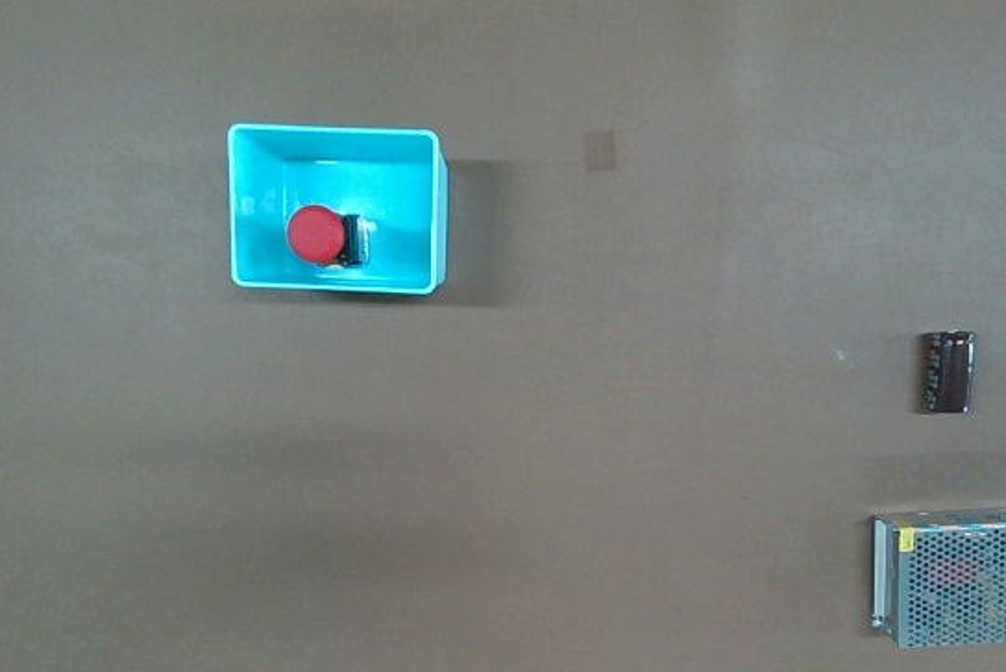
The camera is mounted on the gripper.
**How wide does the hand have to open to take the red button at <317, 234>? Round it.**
4 centimeters

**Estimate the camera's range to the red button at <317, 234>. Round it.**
49 centimeters

